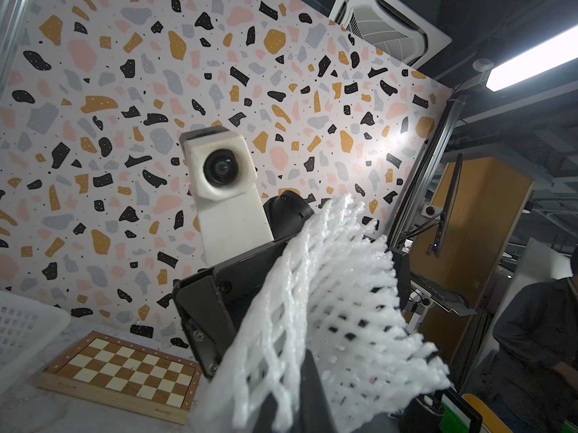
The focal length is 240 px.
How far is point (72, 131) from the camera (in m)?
0.567
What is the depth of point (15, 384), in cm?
37.7
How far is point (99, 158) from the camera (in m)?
0.586
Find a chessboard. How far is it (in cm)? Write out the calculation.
Pixel: (121, 375)
Edge pixels: (112, 406), (129, 342)
Size in the image = sqrt((129 - 112)^2 + (406 - 342)^2) = 66 px
Actual size ≈ 11.7 cm
Depth = focal length * actual size / size in the image = 240 * 11.7 / 66 = 42.5 cm
